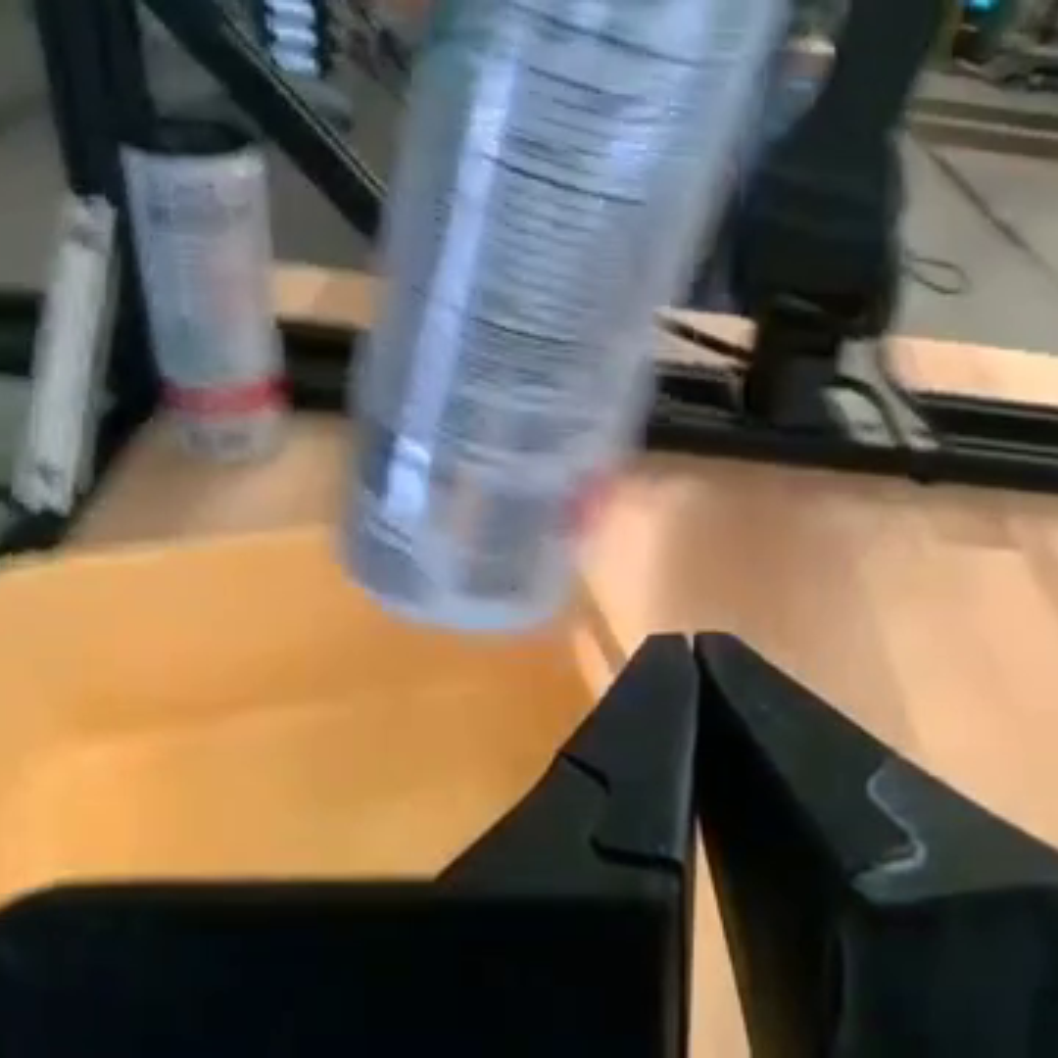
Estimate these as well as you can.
I'd like the real length of the white soda can seen at [192, 166], please. Give it in centimeters. Leave out the unit. Answer: 15.6
Looking at the picture, what's the actual width of the white soda can seen at [192, 166]? Give it in centimeters. Leave out the unit. Answer: 5.4
Which sits further from the lens, the white soda can seen at [192, 166] or the yellow tray seen at [166, 718]? Answer: white soda can
